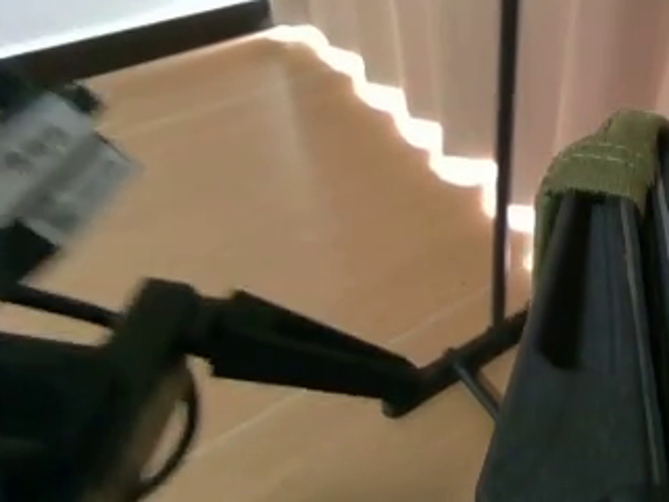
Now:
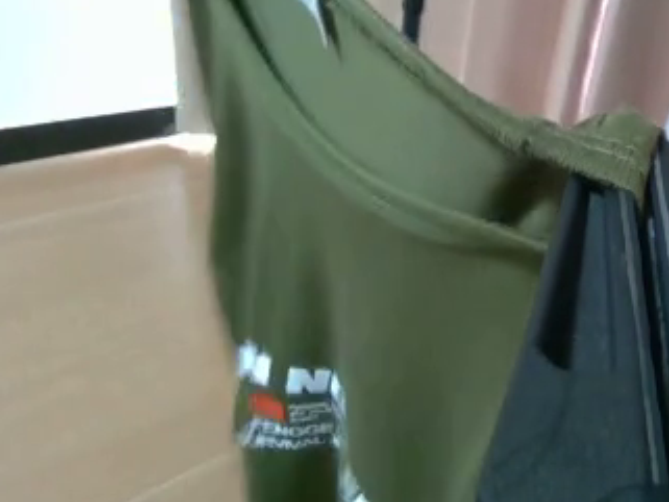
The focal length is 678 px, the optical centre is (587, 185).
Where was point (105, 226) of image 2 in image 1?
[221, 126]
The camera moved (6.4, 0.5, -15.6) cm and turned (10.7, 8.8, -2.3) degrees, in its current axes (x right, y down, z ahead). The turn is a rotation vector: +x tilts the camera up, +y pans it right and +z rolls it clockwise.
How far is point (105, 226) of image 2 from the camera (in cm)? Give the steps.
Same point in image 1: (221, 126)
Lens distortion: too large to triangulate
Estimated depth ≈ 138.3 cm
